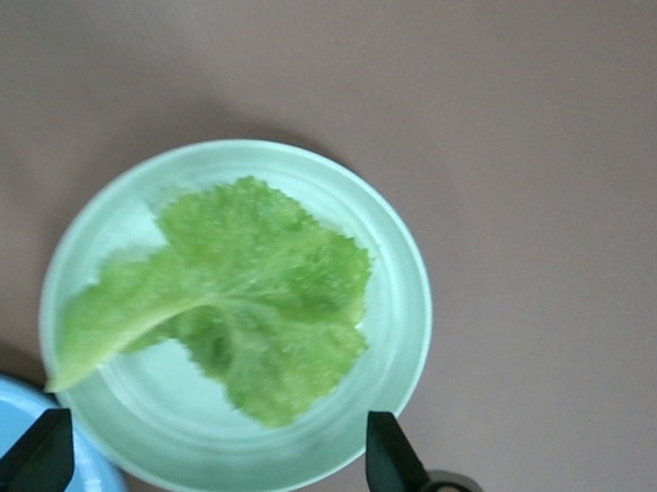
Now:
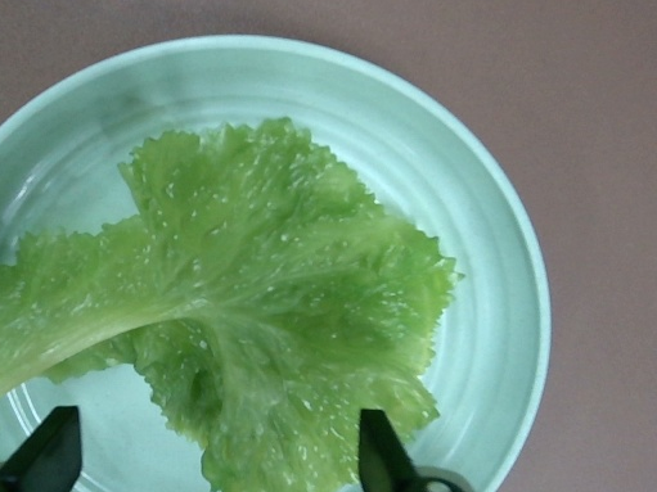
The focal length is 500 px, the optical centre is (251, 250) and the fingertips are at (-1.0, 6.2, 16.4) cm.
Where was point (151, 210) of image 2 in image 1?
[175, 242]
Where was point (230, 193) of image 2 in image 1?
[222, 225]
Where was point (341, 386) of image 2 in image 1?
[304, 336]
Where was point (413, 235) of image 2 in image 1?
[336, 239]
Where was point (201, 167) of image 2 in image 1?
[202, 212]
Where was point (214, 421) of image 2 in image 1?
[228, 366]
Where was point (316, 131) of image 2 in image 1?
[270, 181]
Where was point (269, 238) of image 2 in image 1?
[249, 250]
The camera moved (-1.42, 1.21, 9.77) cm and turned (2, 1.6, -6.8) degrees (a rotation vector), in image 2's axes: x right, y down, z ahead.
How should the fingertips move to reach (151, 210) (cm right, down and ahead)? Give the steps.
Match in image 1: (175, 242)
Lens distortion: small
Without the rotation = (175, 242) rotated by (-2, -1.6, 6.8) degrees = (161, 250)
Parallax in y = 250 - 210 = 40 px
Pixels from centre = 250 - 250 = 0 px
Depth = (focal length · move down - pixels from centre · move ahead) / parallax = (500 · 1.21 - 0 · 9.77) / 40 = (605 - 0) / 40 = 605 / 40 = 15.1 cm
Right of the camera = (x - centre x) · depth / focal length = (151 - 251) · 15.1 / 500 = -3.0 cm
Down from the camera = (y - centre y) · depth / focal length = (210 - 250) · 15.1 / 500 = -1.2 cm
Offset = (right, down, depth) - fingertips = (-3.0, -1.2, 15.1) - (-1.0, 6.2, 16.4) = (-2.0, -7.4, -1.3) cm
Between the fingers? no
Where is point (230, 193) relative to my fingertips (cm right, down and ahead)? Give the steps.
Match in image 1: (222, 225)
Lens distortion: small
Without the rotation = (222, 225) rotated by (-2, -1.6, 6.8) degrees = (210, 238)
Parallax in y = 238 - 193 = 45 px
Pixels from centre = 238 - 250 = -12 px
Depth = (focal length · move down - pixels from centre · move ahead) / parallax = (500 · 1.21 - (-12) · 9.77) / 45 = (605 - (-117.24)) / 45 = 722.24 / 45 = 16.0 cm
Right of the camera = (x - centre x) · depth / focal length = (230 - 251) · 16.0 / 500 = -0.7 cm
Down from the camera = (y - centre y) · depth / focal length = (193 - 250) · 16.0 / 500 = -1.8 cm
Offset = (right, down, depth) - fingertips = (-0.7, -1.8, 16.0) - (-1.0, 6.2, 16.4) = (0.3, -8.0, -0.4) cm
Between the fingers? no
